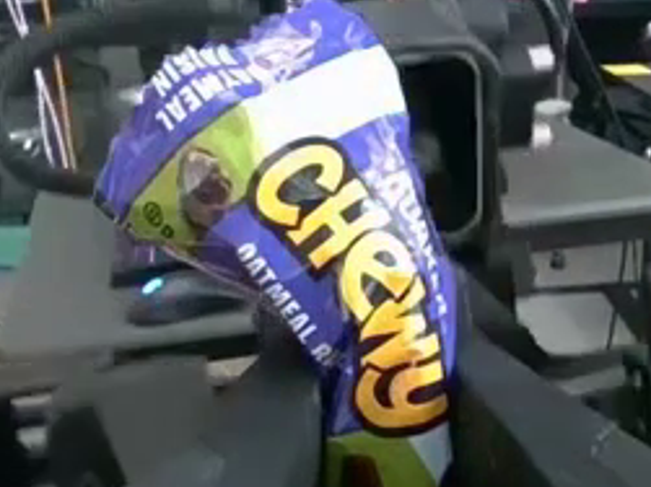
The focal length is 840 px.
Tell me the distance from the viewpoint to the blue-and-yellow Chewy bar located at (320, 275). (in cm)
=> Estimated at 9.1 cm.
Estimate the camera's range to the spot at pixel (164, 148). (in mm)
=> I'd estimate 93 mm.
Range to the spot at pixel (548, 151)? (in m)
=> It's roughly 1.118 m from the lens.
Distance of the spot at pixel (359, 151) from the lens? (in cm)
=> Around 9.2 cm.
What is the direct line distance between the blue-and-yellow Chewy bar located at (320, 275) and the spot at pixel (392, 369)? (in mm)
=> 13 mm
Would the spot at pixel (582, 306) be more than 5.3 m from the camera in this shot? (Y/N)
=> N.
